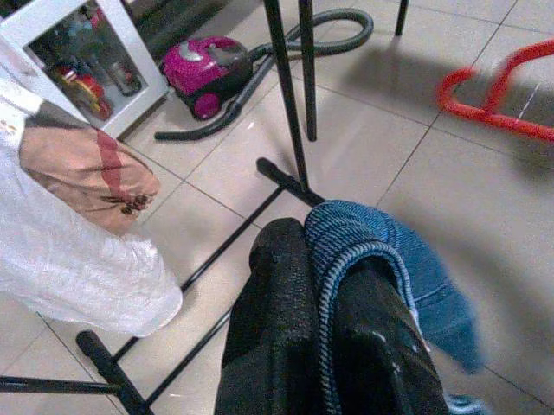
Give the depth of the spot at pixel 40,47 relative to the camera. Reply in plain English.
The range from the camera to the spot at pixel 40,47 is 88.9 centimetres.
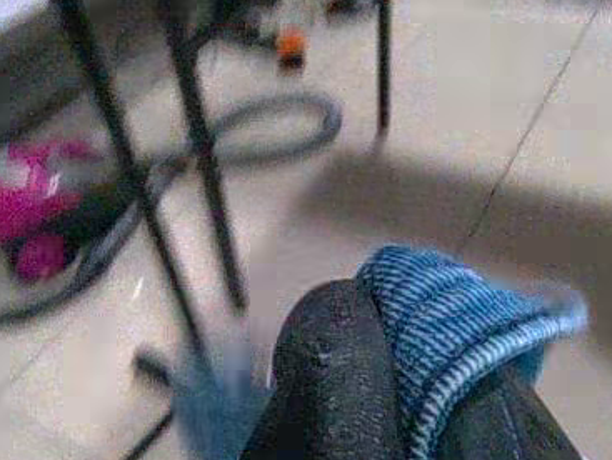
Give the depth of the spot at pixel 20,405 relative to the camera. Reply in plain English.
The range from the camera to the spot at pixel 20,405 is 103.9 centimetres.
